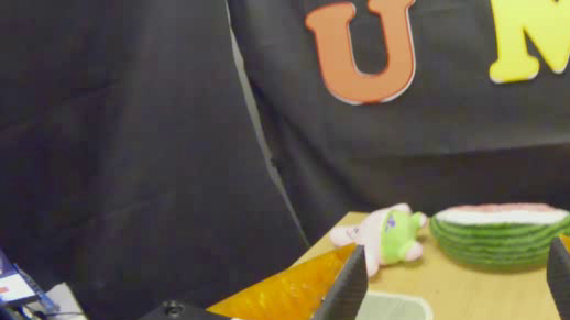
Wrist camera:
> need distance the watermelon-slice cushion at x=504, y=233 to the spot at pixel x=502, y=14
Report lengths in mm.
~570 millimeters.
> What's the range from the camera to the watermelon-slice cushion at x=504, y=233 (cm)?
~54.1 centimeters.
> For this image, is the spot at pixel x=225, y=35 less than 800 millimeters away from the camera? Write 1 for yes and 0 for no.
0
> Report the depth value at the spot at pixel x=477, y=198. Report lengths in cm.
~86.5 centimeters.
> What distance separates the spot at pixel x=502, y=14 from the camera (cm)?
~65.0 centimeters.
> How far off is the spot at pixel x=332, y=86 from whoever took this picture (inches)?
~40.8 inches.
